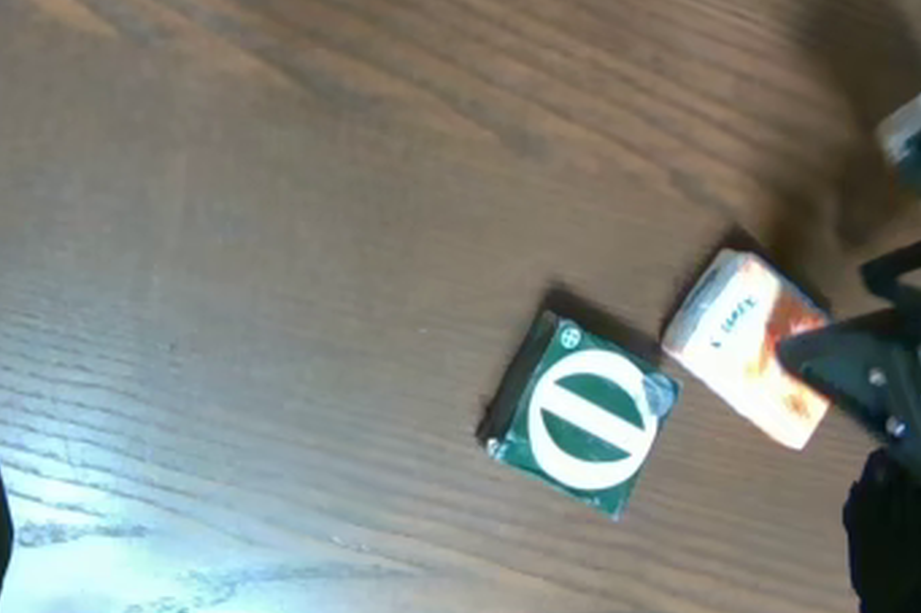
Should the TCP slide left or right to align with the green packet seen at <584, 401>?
right

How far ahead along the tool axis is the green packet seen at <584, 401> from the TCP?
Roughly 8.3 in ahead of the tips.

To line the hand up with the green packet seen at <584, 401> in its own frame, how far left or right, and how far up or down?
Go 2.6 in right and 6.3 in down.

